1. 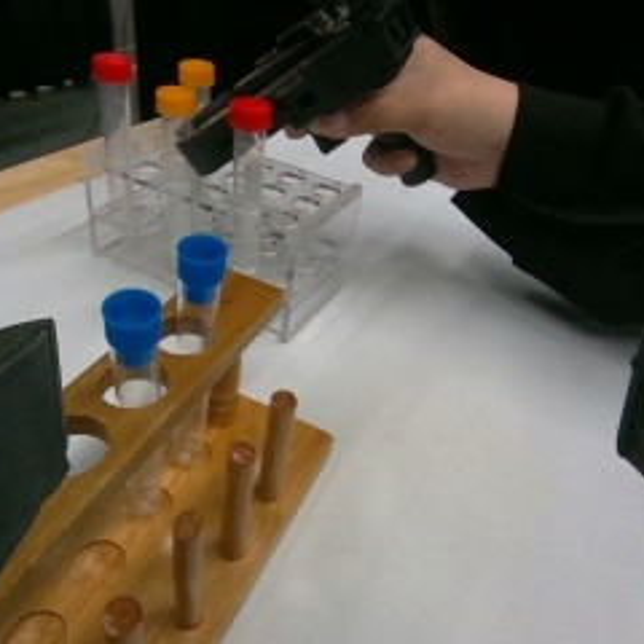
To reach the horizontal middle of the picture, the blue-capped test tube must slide right.
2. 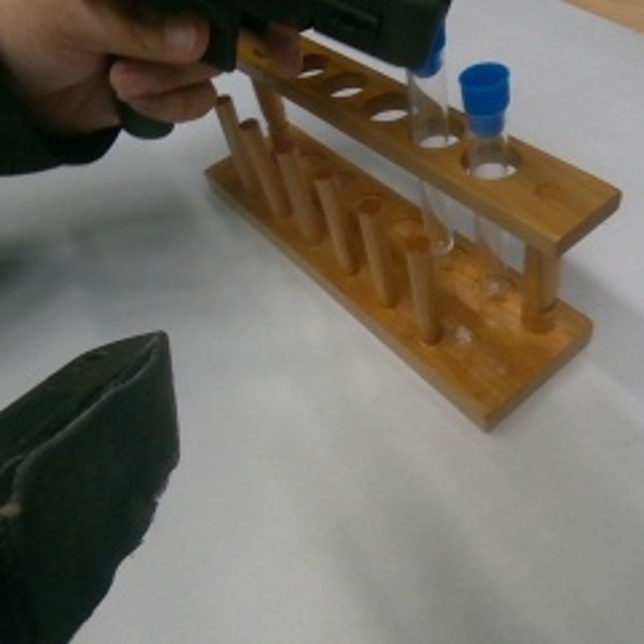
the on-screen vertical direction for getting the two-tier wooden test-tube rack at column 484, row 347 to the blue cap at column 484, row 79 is up
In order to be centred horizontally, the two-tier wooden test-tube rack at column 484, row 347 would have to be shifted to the left.
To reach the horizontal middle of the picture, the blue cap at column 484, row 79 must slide left.
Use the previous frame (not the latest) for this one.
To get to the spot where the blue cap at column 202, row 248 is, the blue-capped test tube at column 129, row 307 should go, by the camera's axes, 1.7 cm to the right, 2.0 cm up and 2.7 cm forward.
